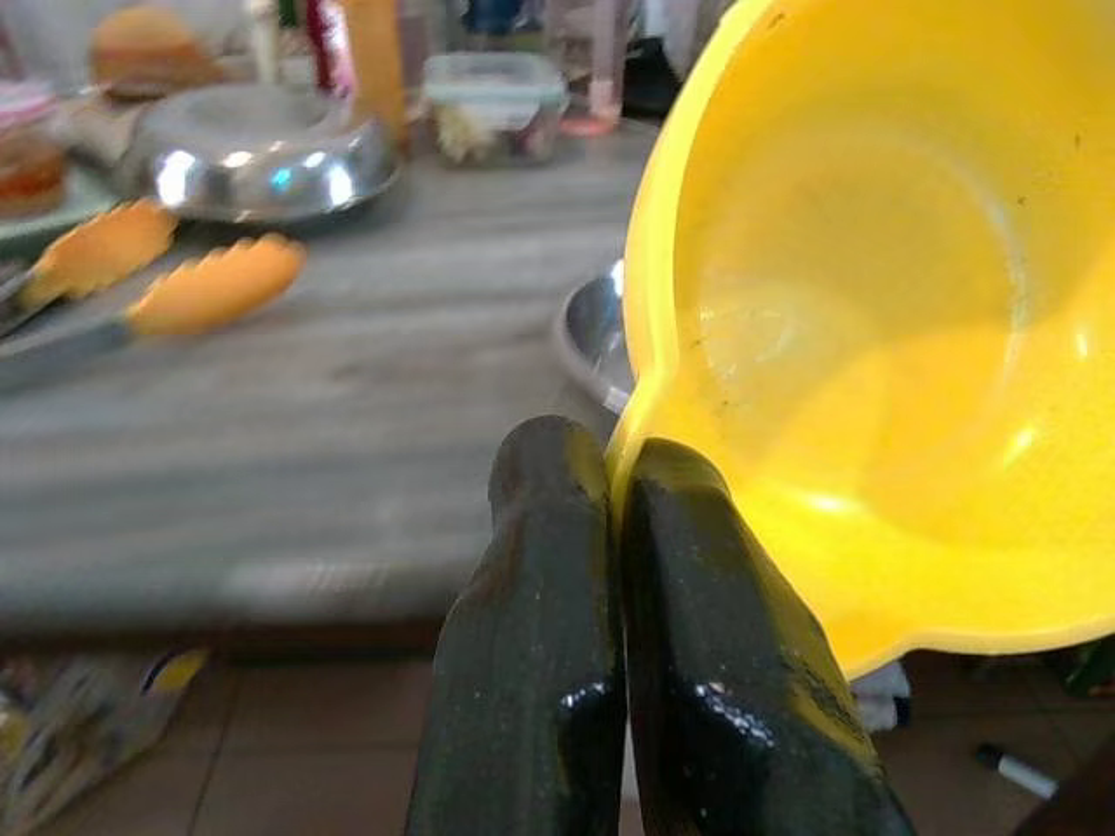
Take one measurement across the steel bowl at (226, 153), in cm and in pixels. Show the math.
Real size ≈ 16.1 cm
Opposite edges: (126, 153), (392, 153)
Size in the image = 392 - 126 = 266 px
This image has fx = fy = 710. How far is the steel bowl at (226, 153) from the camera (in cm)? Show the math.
Depth = focal length × real size / size in the image = 710 × 16.1 / 266 = 43.0 cm
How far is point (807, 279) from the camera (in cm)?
14.6
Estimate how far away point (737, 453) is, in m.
0.14
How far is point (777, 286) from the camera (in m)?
0.14
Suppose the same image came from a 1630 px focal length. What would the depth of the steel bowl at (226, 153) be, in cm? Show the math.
Depth = focal length × real size / size in the image = 1630 × 16.1 / 266 = 98.7 cm
